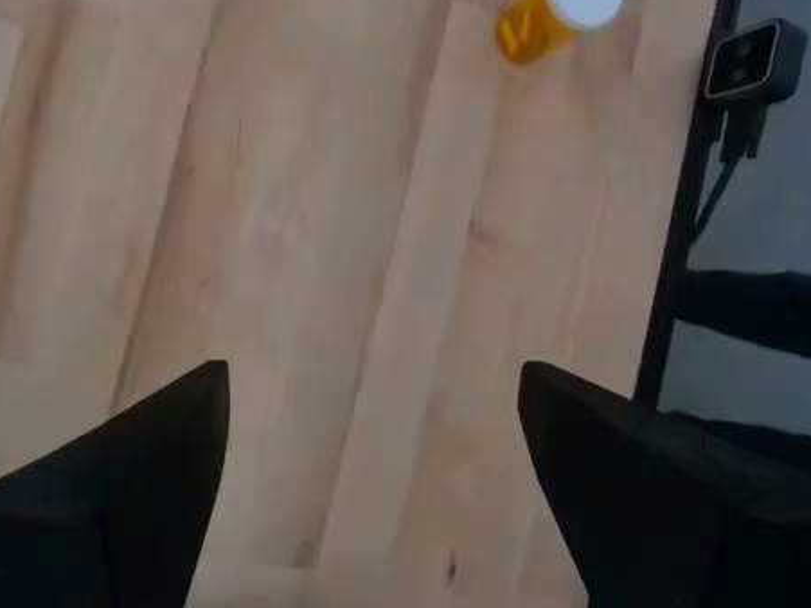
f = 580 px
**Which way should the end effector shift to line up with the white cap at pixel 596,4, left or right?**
right

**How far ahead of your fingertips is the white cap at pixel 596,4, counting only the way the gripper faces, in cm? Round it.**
25

